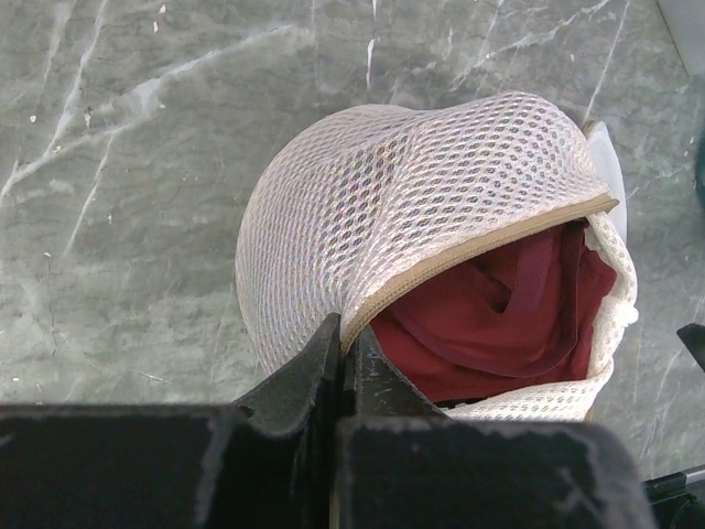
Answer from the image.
- Point x=698, y=444 or point x=237, y=193: which one is farther away from the camera?
- point x=698, y=444
- Point x=55, y=78 or point x=212, y=377: which one is farther away from the camera?
- point x=212, y=377
- Point x=133, y=288 or point x=475, y=337: which one is farther away from the camera?
- point x=133, y=288
- How distant is point x=698, y=444 from point x=237, y=193 (inches)?
- 20.3 inches
- what is distance between point x=55, y=78 and point x=99, y=183
In inches, please.
- 1.8 inches
- Roughly how far is point x=212, y=377 from point x=475, y=337 in the actual scene (inches)?
- 5.4 inches
- How far from the camera would you say point x=99, y=183 is (inches)?
- 8.6 inches
